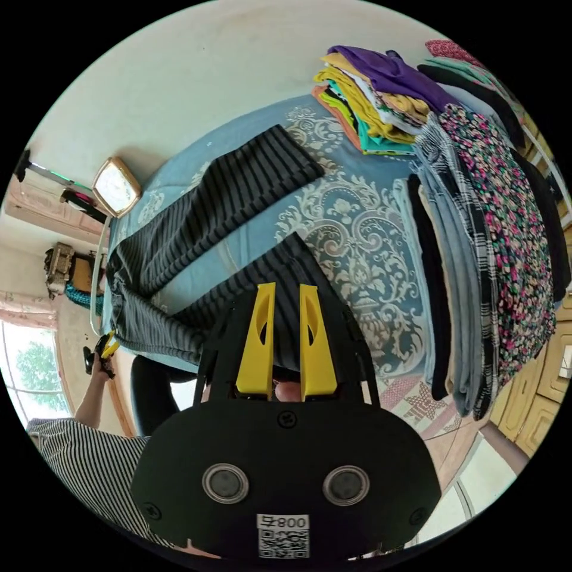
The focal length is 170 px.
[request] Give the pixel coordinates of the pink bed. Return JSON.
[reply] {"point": null}
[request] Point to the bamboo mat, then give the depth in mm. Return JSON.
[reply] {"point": null, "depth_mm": null}
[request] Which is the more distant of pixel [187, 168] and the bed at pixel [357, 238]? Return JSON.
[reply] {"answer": "pixel [187, 168]"}
